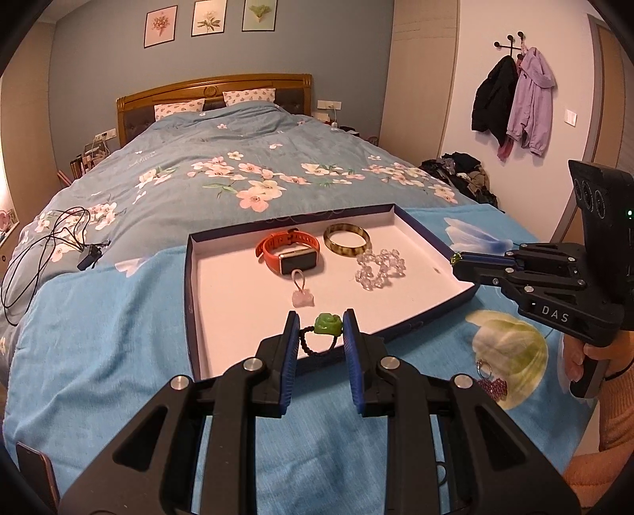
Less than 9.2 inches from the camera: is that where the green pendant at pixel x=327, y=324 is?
Yes

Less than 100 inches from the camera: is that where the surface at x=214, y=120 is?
Yes

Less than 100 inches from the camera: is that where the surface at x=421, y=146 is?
Yes

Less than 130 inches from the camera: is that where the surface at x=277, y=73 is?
Yes

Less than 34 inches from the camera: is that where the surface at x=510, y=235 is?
Yes

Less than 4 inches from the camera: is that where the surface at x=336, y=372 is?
No

